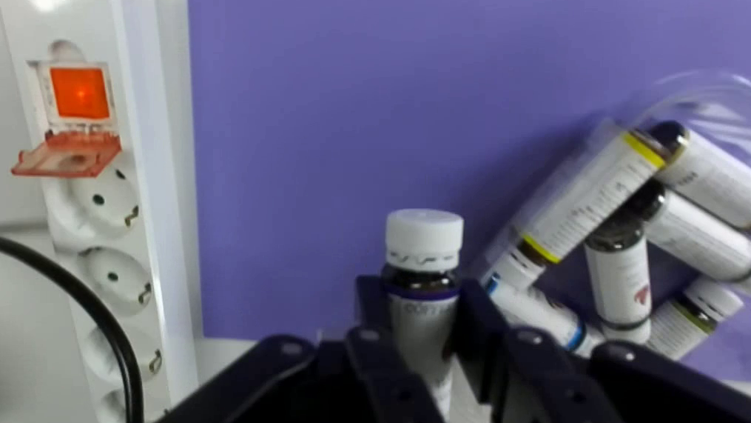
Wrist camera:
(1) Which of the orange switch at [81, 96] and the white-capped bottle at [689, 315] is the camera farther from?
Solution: the white-capped bottle
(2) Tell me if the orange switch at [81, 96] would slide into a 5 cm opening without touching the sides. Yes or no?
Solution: yes
